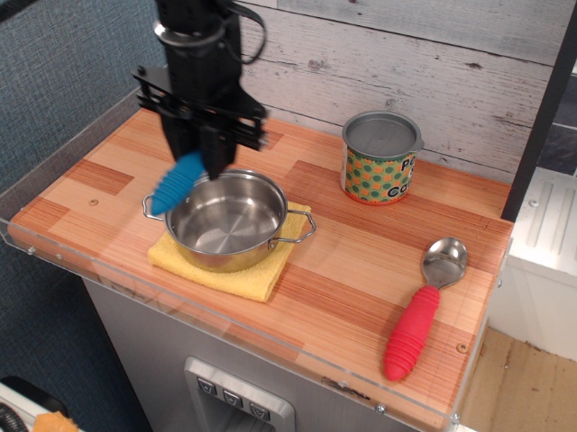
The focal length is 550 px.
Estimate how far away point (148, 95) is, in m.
0.384
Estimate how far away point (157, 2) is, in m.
0.308
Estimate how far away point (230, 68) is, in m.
0.359
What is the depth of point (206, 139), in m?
0.364
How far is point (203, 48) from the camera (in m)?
0.318
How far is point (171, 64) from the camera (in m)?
0.338
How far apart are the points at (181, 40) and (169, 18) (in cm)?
1.3
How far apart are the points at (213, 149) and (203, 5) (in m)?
0.096
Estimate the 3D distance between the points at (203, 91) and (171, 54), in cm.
2.8
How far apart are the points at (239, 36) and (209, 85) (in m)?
0.040
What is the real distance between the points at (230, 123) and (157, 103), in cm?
5.8
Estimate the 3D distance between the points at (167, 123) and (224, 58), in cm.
6.2
